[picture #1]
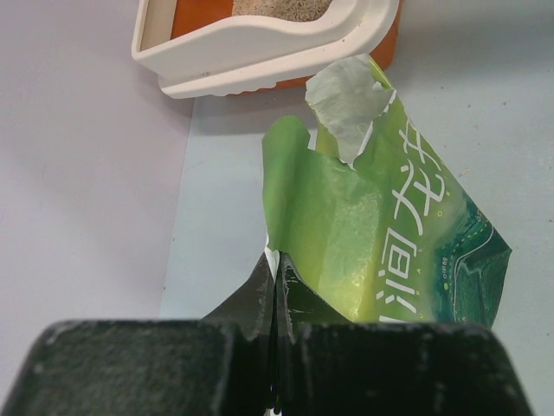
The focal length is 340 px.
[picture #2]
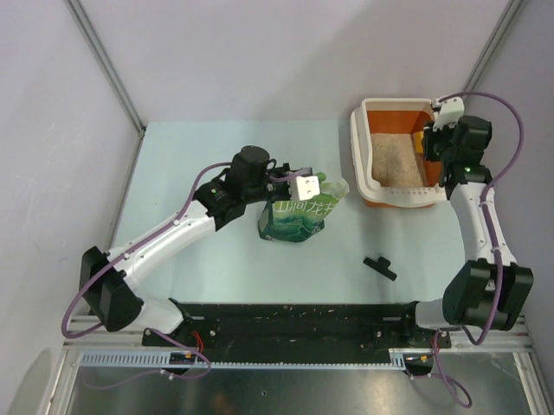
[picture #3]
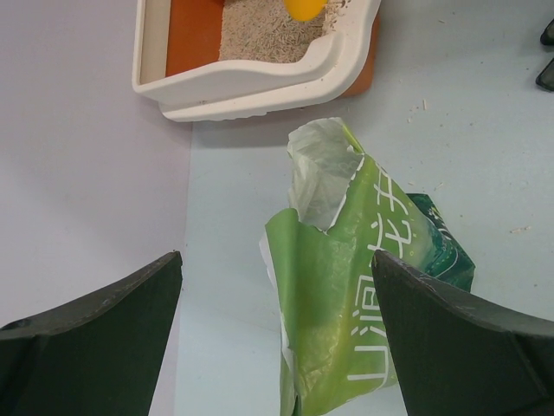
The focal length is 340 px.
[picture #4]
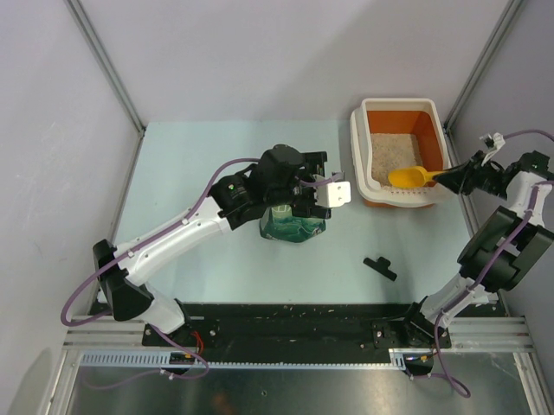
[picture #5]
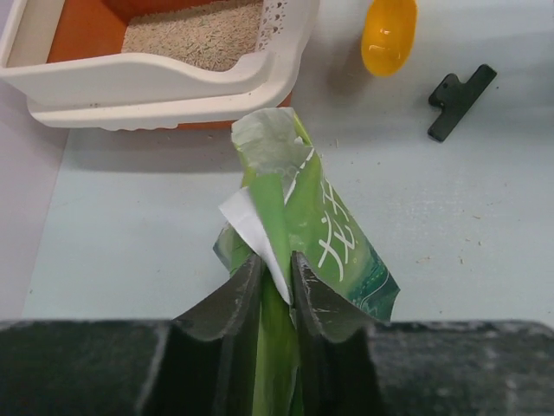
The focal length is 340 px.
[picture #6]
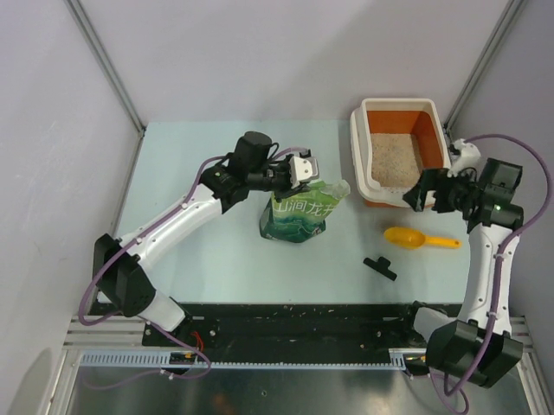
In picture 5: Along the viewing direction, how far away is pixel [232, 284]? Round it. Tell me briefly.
The camera is separated from pixel [232, 284] by 10 cm.
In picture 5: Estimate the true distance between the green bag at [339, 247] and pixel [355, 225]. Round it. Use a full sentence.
Pixel [355, 225] lies at a distance from the green bag at [339, 247] of about 5 cm.
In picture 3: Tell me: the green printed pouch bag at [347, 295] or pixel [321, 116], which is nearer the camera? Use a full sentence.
From the camera's viewpoint, the closer of the green printed pouch bag at [347, 295] and pixel [321, 116] is the green printed pouch bag at [347, 295].
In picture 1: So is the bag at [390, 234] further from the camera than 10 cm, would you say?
yes
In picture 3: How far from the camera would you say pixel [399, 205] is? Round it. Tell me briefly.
The camera sees pixel [399, 205] at a depth of 27 cm.
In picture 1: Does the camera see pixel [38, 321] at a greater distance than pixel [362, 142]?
yes
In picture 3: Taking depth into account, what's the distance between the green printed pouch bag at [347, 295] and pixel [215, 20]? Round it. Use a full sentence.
From the green printed pouch bag at [347, 295] to pixel [215, 20] it is 59 cm.
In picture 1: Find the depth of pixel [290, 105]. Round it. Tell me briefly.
The range from the camera to pixel [290, 105] is 51 cm.
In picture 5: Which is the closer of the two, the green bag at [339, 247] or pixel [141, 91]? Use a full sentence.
Of the green bag at [339, 247] and pixel [141, 91], the one in front from the camera's view is the green bag at [339, 247].
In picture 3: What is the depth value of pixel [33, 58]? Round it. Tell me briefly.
The z-distance from the camera to pixel [33, 58] is 48 cm.
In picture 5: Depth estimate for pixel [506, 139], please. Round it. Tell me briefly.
The range from the camera to pixel [506, 139] is 37 cm.
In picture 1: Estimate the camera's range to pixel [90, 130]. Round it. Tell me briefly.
The distance from the camera to pixel [90, 130] is 52 cm.
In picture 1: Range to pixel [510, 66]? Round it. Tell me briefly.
Pixel [510, 66] lies at roughly 34 cm from the camera.
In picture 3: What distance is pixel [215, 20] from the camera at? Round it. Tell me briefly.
The camera sees pixel [215, 20] at a depth of 62 cm.
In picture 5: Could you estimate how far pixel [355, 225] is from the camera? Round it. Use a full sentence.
The estimated depth of pixel [355, 225] from the camera is 27 cm.
